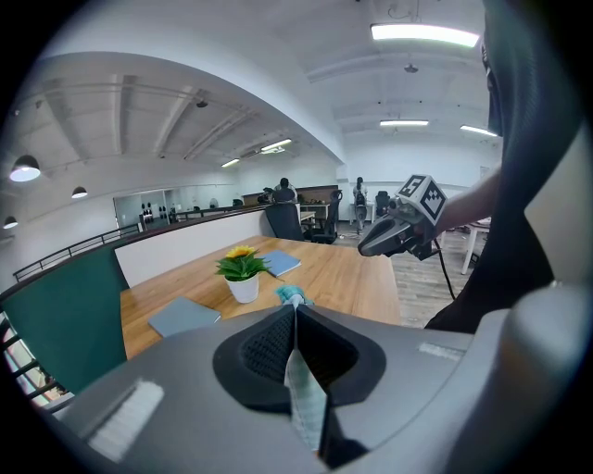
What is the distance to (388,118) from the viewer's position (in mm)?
2792

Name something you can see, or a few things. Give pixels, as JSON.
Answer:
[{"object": "checked fabric", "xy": [303, 393]}]

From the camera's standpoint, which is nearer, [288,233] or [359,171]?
[288,233]

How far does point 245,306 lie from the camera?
1.306 feet

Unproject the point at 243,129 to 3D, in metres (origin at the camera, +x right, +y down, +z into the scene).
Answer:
(-1.641, -3.294, 3.560)

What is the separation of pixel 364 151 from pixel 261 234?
15.171 feet

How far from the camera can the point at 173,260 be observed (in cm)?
62.7

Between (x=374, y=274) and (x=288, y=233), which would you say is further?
(x=288, y=233)

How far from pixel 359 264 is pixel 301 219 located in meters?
1.80

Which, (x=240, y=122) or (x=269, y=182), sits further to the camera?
(x=269, y=182)

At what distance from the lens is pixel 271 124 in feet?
11.25

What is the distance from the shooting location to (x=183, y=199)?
4871 mm

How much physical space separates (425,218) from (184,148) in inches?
266.57

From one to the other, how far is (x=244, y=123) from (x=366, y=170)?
4055mm

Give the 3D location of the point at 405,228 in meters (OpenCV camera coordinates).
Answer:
(0.195, -0.013, 0.214)

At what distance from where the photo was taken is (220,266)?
0.36 metres

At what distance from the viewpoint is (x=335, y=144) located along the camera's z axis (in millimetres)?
3357

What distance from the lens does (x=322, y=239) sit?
1.87 meters
